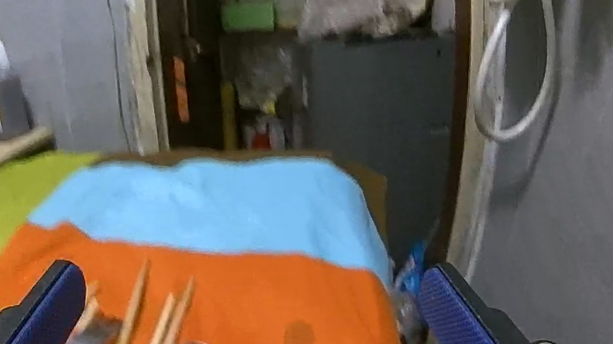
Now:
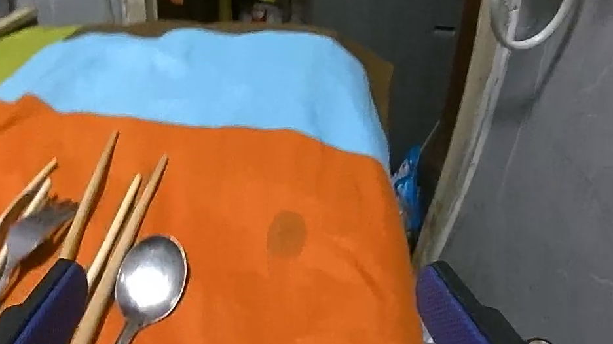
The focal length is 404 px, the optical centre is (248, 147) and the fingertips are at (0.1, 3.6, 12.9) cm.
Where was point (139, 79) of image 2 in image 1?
[162, 209]
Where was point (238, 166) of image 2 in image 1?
[255, 285]
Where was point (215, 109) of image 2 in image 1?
[232, 236]
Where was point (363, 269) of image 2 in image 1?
out of view
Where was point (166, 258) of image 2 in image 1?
out of view
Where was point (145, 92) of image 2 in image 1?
[169, 221]
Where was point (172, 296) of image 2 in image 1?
out of view
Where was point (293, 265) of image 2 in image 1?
out of view
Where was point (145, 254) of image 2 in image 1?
out of view
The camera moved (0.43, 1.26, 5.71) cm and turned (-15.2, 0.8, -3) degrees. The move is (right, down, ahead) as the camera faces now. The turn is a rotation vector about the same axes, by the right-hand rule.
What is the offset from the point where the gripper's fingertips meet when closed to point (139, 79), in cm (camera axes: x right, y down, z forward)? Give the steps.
Same point in image 1: (162, 209)
Lens distortion: too large to triangulate
Depth by eye ≈ 35.7 cm
Right of the camera ≈ -10.0 cm
Down from the camera ≈ -6.2 cm
Offset = (right, down, depth) - fingertips = (-10.0, -6.2, 35.7) - (0.1, 3.6, 12.9) = (-10.1, -9.8, 22.8) cm
Is that point where the fingertips would close? no
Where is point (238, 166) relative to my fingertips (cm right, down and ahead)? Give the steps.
Same point in image 1: (255, 285)
Lens distortion: small
Without the rotation = (255, 285) rotated by (15.2, -0.8, 3) degrees = (245, 173)
Parallax in x = 245 - 238 = 7 px, too small to triangulate
Depth by eye ≈ 25.9 cm
Right of the camera = (x - centre x) × depth / focal length = (238 - 248) × 25.9 / 404 = -0.6 cm
Down from the camera = (y - centre y) × depth / focal length = (166 - 147) × 25.9 / 404 = 1.2 cm
Offset = (right, down, depth) - fingertips = (-0.6, 1.2, 25.9) - (0.1, 3.6, 12.9) = (-0.7, -2.4, 13.0) cm
Is that point where the fingertips would close? no
